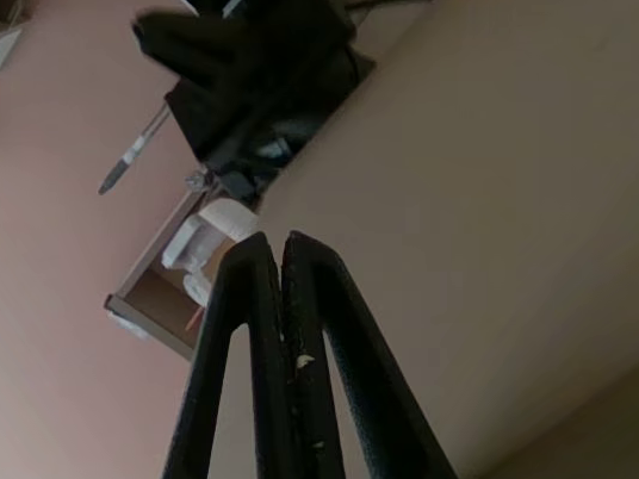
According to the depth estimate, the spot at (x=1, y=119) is 1.49m from the camera.
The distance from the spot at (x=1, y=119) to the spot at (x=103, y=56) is 0.25m.
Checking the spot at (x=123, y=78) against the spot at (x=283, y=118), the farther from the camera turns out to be the spot at (x=123, y=78).
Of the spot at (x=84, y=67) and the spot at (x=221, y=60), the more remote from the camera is the spot at (x=84, y=67).
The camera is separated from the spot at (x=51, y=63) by 1.45m.
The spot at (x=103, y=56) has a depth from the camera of 1.45m.
